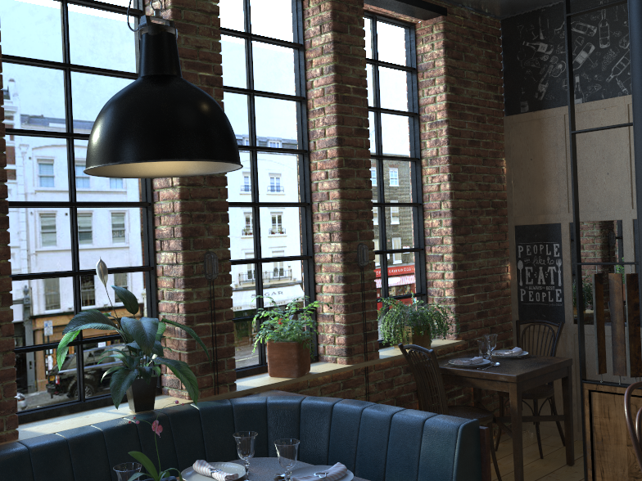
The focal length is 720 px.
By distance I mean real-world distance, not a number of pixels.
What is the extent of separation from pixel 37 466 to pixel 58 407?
546mm

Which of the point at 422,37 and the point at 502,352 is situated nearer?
the point at 502,352

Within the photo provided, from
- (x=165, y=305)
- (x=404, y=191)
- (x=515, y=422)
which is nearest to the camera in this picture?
(x=165, y=305)

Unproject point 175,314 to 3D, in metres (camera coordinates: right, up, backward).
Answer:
(-0.75, -0.39, -3.70)

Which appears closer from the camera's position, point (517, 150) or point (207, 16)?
point (207, 16)

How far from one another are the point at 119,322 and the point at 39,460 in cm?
75

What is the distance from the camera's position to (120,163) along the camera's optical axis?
6.97ft

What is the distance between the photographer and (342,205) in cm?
452

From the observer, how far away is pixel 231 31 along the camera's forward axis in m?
4.23

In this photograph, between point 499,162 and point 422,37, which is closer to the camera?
point 422,37

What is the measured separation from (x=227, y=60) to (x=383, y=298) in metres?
1.98

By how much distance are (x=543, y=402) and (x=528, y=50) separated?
2.70 m

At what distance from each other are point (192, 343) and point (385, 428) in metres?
1.07

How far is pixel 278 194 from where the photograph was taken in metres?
4.51

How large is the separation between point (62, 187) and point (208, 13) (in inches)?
47.5

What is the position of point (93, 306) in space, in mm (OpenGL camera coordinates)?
(-1144, -333, -3554)

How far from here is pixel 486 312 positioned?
5687 mm

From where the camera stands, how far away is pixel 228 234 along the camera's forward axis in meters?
3.84

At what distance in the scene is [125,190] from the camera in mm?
3710

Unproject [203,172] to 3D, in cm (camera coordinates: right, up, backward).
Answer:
(-43, 25, -261)

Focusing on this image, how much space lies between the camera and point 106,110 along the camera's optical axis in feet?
7.29

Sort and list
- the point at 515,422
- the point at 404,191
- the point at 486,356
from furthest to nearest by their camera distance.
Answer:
the point at 404,191, the point at 486,356, the point at 515,422

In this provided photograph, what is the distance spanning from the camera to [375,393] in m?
4.70
